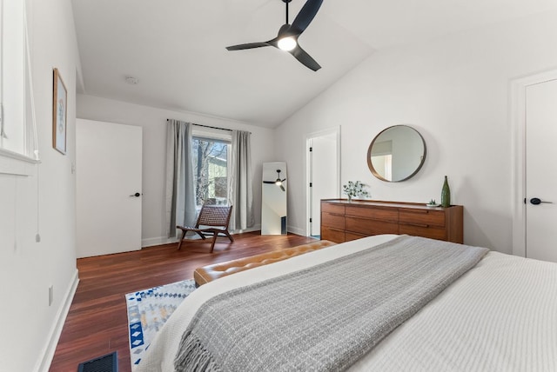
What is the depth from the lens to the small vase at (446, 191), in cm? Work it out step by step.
Opposite edges: (445, 175), (445, 207)
Actual size across the line of sight ≈ 37.0 cm
Apparent size = 207 - 175 = 32 px
Focal length ≈ 230 px
Depth = focal length × actual size / apparent size = 230 × 37.0 / 32 = 265.9 cm
